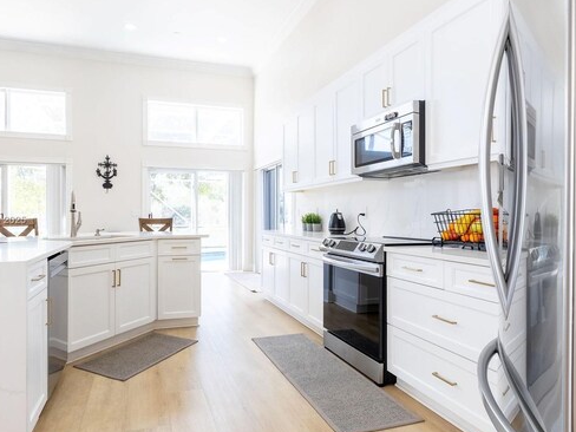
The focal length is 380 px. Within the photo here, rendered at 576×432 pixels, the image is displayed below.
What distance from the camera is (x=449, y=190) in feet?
9.08

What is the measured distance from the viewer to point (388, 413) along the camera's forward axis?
2.16 metres

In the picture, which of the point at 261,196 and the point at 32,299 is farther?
the point at 261,196

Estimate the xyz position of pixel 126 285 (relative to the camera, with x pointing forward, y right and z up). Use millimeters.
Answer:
(3108, -1381, -590)

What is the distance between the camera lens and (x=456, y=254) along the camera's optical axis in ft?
6.56

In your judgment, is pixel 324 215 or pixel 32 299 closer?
pixel 32 299

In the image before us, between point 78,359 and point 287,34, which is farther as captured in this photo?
point 287,34

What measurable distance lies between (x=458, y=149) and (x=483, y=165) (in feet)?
5.10

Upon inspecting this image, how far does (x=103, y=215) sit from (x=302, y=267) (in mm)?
3981

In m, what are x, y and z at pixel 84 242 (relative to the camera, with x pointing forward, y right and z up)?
(2.66, -1.51, -0.20)

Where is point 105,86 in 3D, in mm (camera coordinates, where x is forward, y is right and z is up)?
(6169, -3097, 2189)

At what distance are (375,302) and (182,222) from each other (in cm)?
497

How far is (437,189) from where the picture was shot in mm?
2877

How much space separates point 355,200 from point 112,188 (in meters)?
4.27

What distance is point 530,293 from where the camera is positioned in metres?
0.70

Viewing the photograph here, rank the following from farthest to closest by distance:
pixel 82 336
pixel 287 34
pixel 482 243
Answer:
pixel 287 34 > pixel 82 336 > pixel 482 243

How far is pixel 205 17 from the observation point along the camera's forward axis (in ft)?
16.9

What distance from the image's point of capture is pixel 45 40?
5654mm

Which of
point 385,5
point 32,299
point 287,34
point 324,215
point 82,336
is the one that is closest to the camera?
point 32,299

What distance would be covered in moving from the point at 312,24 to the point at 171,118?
3.12 meters

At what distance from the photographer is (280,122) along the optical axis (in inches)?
203

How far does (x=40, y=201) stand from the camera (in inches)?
230

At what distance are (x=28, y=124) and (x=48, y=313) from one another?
16.7 feet
